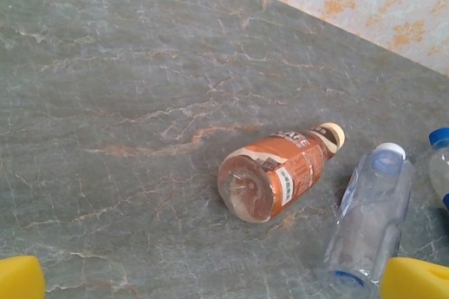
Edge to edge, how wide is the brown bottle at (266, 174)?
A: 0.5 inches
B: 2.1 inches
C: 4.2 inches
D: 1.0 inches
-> B
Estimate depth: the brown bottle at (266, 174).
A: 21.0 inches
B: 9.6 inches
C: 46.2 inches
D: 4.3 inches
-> B
